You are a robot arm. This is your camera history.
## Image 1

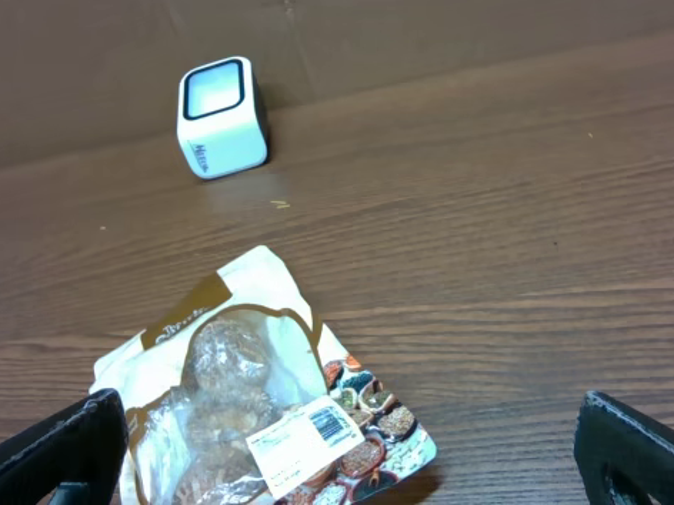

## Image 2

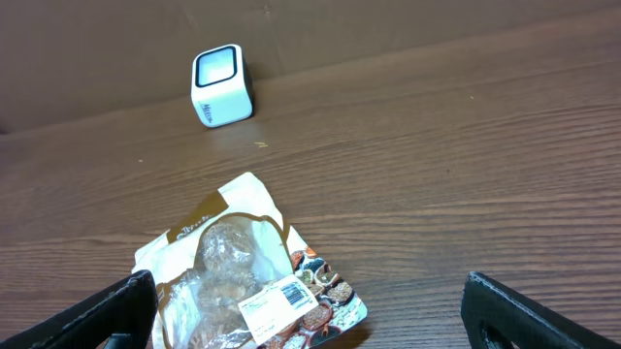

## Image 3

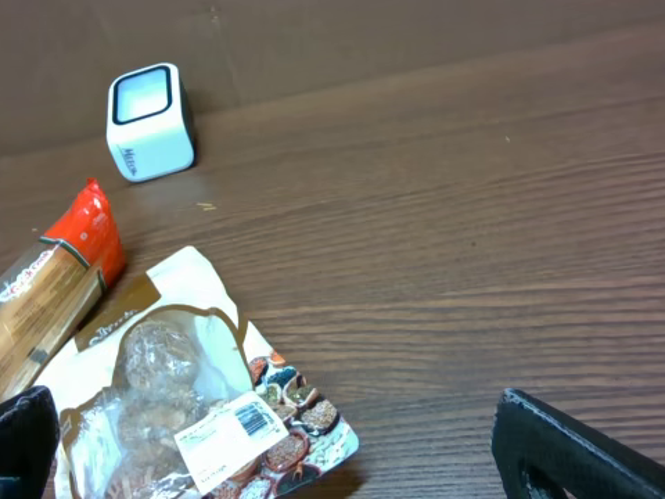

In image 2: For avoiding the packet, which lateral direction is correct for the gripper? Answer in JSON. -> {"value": "right"}
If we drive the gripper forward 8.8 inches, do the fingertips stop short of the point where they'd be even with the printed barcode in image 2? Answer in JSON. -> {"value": false}
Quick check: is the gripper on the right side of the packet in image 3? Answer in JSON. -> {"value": true}
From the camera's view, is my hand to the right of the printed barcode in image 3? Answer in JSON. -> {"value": true}
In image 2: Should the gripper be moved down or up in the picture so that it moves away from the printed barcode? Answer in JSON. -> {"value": "up"}
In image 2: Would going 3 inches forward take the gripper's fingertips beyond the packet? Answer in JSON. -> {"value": false}
